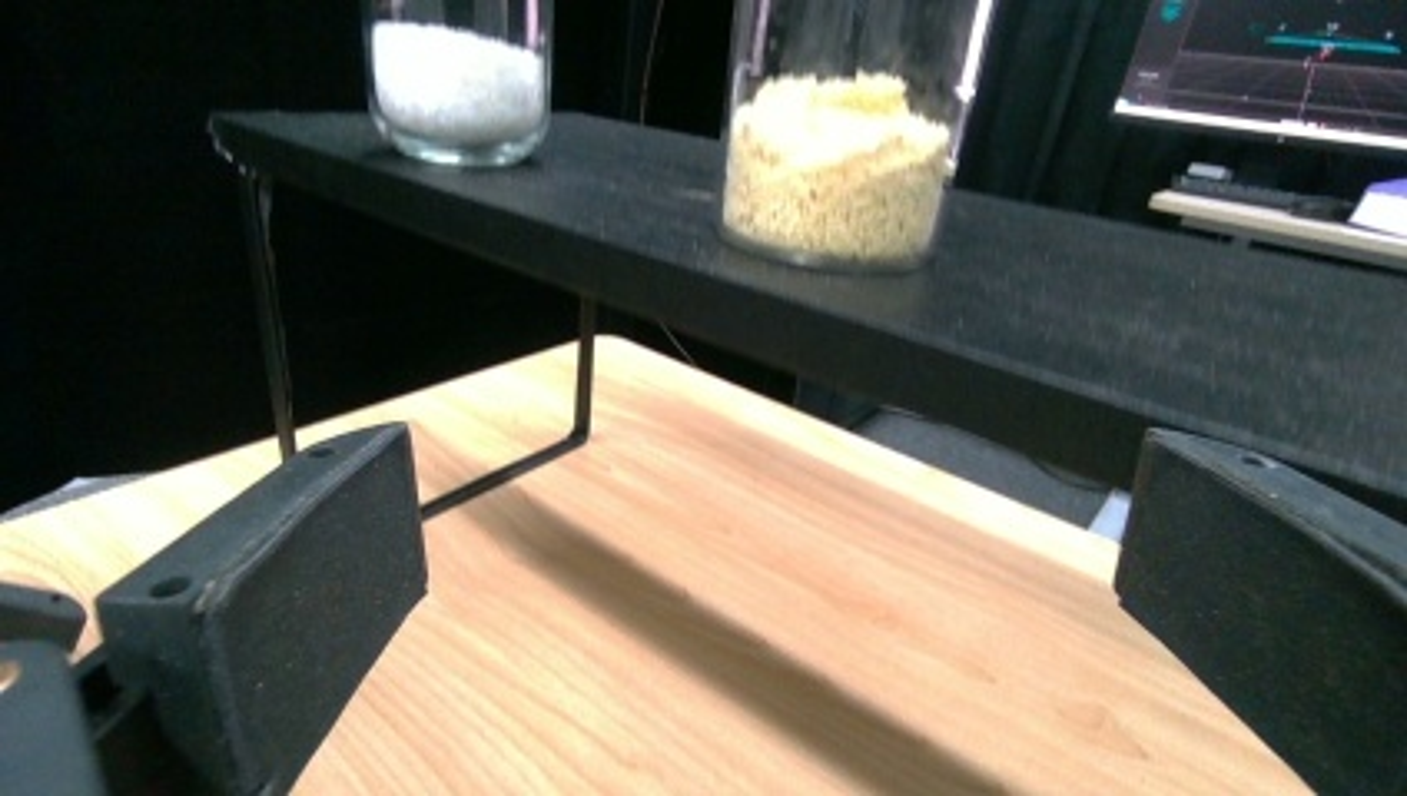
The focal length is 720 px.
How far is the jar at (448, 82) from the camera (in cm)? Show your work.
Real span ≈ 5.7 cm
Edge pixels: (370, 82), (549, 82)
Span in pixels = 549 − 370 = 179 px
Distance from the camera = focal length × real span / span in pixels = 720 × 5.7 / 179 = 22.9 cm
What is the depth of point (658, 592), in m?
0.380
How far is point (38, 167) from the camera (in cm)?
92.0
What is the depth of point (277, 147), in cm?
25.9
